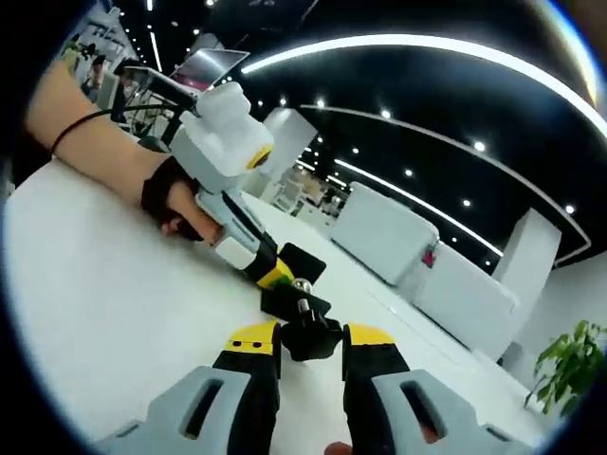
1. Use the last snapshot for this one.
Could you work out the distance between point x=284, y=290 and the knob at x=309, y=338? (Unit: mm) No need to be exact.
Approx. 64 mm
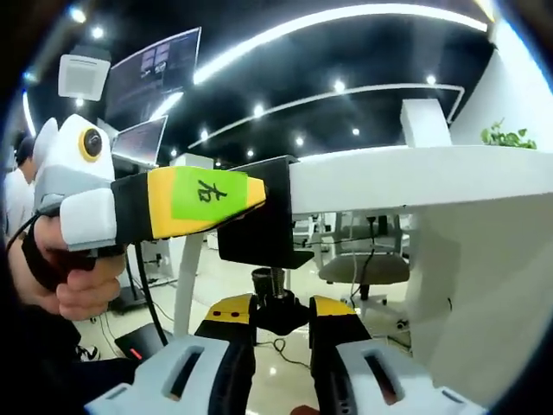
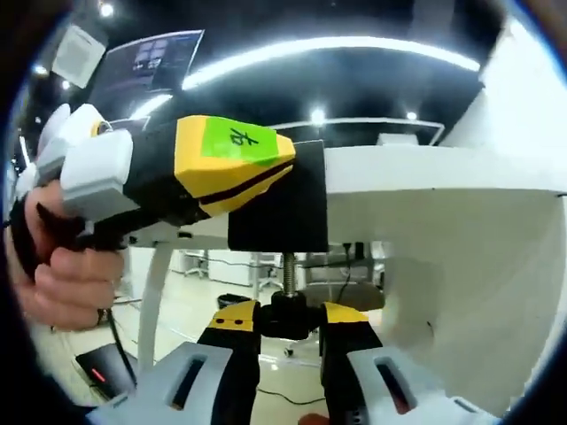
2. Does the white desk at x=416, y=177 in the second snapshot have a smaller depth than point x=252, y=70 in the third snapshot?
Yes
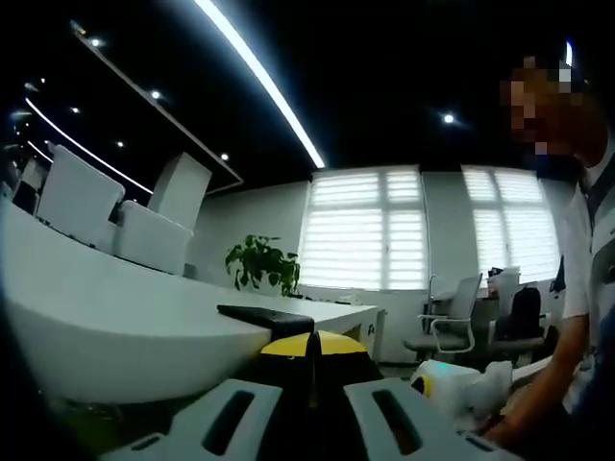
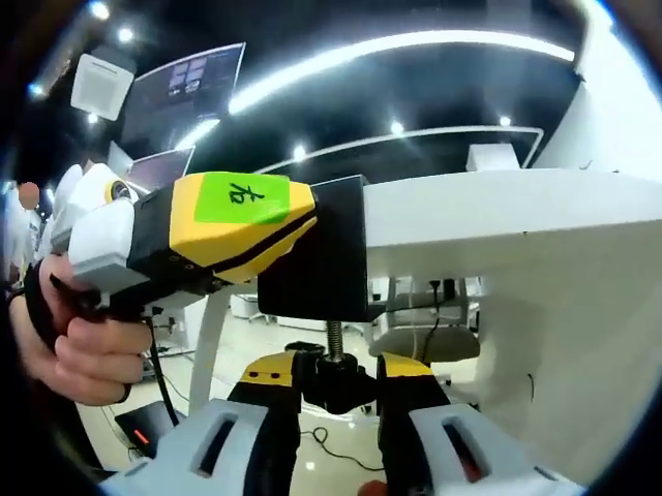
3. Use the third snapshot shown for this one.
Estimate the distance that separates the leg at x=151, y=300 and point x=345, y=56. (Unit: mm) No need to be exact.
Approx. 2840 mm
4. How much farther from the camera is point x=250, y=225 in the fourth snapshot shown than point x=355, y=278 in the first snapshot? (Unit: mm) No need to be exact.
2763 mm
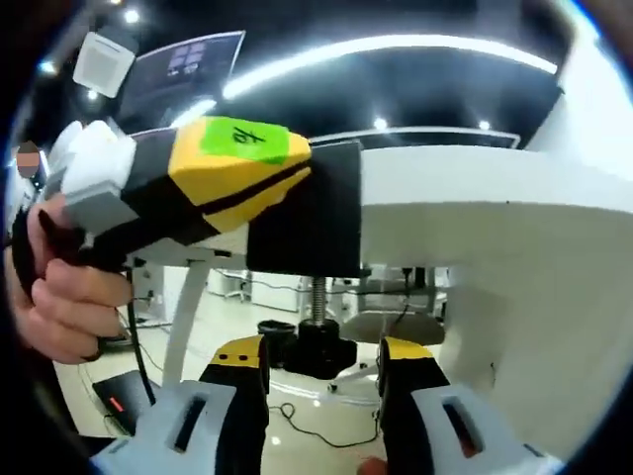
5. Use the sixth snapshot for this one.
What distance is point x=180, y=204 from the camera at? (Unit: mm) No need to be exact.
Approx. 55 mm
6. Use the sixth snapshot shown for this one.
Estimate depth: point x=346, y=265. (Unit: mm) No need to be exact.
Approx. 73 mm
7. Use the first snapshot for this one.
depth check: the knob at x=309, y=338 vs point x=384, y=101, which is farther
Point x=384, y=101
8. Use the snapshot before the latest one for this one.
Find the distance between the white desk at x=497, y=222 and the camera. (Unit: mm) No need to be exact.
Approx. 60 mm
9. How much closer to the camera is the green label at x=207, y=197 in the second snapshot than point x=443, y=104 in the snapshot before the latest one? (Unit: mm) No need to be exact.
2140 mm
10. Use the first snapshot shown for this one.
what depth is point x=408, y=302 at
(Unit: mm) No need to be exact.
Approx. 615 mm
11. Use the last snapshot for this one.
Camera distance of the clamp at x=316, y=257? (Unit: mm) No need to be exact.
Approx. 77 mm
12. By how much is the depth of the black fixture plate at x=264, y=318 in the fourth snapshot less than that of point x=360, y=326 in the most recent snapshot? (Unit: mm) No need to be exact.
784 mm
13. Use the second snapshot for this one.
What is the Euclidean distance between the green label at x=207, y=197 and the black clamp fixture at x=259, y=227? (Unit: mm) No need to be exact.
Approx. 34 mm
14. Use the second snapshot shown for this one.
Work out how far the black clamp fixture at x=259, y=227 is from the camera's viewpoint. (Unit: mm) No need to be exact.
Approx. 89 mm
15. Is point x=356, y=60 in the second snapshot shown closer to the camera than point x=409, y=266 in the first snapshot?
No
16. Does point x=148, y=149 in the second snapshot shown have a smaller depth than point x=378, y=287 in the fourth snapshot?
Yes
